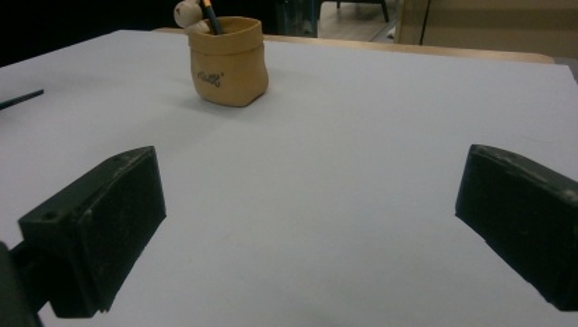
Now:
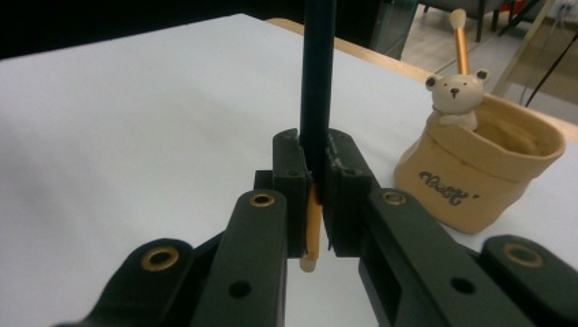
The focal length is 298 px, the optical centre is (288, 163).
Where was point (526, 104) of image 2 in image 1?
hidden
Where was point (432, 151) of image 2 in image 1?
[194, 56]
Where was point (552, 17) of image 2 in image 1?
out of view
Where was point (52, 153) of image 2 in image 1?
out of view
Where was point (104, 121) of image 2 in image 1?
out of view
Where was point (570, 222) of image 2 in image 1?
[318, 87]
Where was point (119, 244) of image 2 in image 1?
out of view
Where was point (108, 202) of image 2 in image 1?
out of view
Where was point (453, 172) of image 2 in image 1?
[205, 63]
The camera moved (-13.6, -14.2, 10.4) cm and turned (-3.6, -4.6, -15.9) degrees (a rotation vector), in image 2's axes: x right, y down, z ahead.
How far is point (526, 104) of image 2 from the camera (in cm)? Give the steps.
Match in image 1: hidden, so can't triangulate
Depth ≈ 127.4 cm
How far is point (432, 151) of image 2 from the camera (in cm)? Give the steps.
Match in image 1: (194, 56)
Lens distortion: small
With the camera's turn undone = (194, 56) rotated by (3.6, 4.6, 15.9) degrees = (253, 18)
Shift in x = 253 - 432 = -179 px
Pixels from centre = 253 - 288 = -35 px
Depth = (focal length × move right - pixels from centre × move ahead) / shift = (298 × (-13.6) - (-35) × 10.4) / (-179) = (-4052.8 - (-364)) / (-179) = -3688.8 / (-179) = 20.6 cm
